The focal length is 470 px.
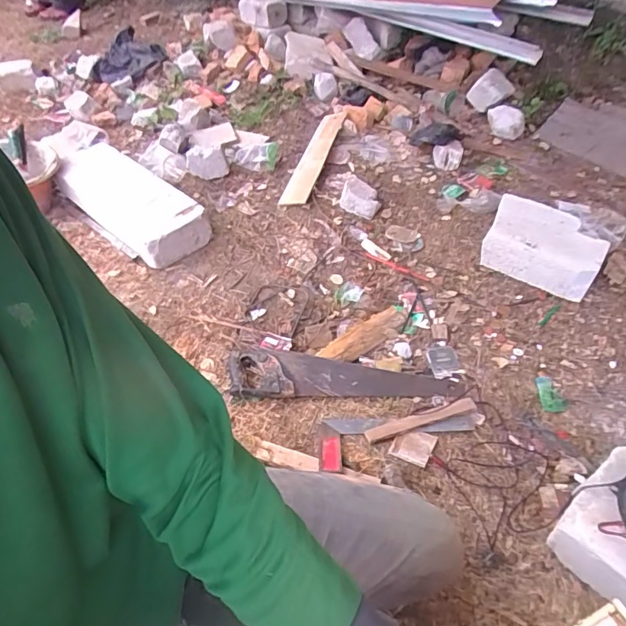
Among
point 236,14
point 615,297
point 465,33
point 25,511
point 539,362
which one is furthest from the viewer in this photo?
point 236,14

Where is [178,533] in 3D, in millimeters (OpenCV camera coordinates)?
(-102, 166, 357)

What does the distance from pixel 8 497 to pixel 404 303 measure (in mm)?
1011

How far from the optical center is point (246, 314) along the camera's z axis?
116.5cm

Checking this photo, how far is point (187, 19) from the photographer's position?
2.22m

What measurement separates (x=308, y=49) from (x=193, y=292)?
1.21 meters

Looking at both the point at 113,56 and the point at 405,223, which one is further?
the point at 113,56

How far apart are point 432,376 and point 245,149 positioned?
3.441 feet

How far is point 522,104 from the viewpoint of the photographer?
1600 mm

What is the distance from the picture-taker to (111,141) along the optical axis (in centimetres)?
167.3

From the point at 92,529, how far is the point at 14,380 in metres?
0.15

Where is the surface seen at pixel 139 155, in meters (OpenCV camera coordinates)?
(-0.593, -0.539, 1.618)

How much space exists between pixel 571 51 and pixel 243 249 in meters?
1.33

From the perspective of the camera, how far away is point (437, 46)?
1.72 meters

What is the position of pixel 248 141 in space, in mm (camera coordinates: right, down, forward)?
(-228, -605, 1657)

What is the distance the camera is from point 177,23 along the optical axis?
2254mm

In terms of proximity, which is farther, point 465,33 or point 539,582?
point 465,33

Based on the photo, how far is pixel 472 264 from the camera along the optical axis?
1229mm

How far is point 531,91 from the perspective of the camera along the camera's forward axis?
1617 millimetres

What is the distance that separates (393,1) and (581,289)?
1.19m

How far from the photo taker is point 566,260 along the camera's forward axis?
3.520ft

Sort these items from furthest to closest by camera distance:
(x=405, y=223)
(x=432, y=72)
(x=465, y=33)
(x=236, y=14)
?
1. (x=236, y=14)
2. (x=432, y=72)
3. (x=465, y=33)
4. (x=405, y=223)

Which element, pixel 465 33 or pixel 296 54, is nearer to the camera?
pixel 465 33
